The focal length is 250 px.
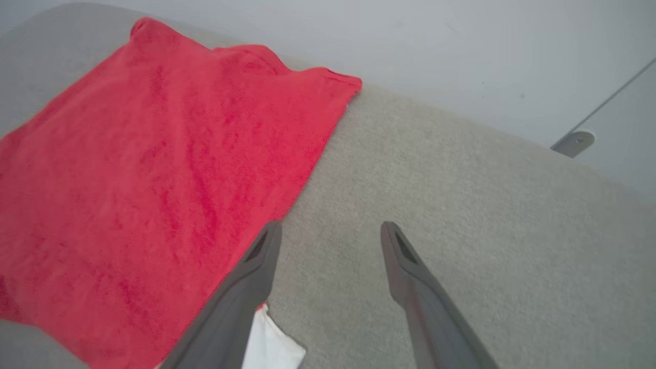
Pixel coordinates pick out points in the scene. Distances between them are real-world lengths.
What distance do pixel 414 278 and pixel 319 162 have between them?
192mm

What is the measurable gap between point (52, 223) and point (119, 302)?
11.2 centimetres

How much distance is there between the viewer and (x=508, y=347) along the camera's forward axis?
193 millimetres

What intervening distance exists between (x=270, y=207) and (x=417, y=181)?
5.78 inches

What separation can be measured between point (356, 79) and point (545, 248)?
0.894 ft

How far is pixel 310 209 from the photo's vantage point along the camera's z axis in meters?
0.235

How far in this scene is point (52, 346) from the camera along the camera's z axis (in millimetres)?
191

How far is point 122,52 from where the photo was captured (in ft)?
1.110

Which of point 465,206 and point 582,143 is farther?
point 582,143

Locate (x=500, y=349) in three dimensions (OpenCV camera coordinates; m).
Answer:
(0.134, 0.128, 0.191)

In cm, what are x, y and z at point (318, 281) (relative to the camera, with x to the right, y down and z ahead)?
(-0.7, 8.0, 20.8)

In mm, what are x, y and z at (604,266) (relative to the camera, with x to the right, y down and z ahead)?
(263, 79, 230)

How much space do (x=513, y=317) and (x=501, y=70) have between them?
0.350 metres

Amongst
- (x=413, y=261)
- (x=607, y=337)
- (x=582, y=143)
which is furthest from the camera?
(x=582, y=143)

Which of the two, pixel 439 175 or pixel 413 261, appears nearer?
pixel 413 261

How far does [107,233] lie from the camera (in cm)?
22.4

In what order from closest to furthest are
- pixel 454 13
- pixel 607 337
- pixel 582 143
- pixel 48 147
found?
pixel 607 337 < pixel 48 147 < pixel 454 13 < pixel 582 143

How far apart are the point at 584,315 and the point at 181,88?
0.464m

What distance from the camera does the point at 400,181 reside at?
0.832ft

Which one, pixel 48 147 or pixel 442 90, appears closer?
pixel 48 147

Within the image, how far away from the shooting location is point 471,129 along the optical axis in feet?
0.991

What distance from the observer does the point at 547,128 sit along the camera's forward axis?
0.421 m

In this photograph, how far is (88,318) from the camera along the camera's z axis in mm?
198
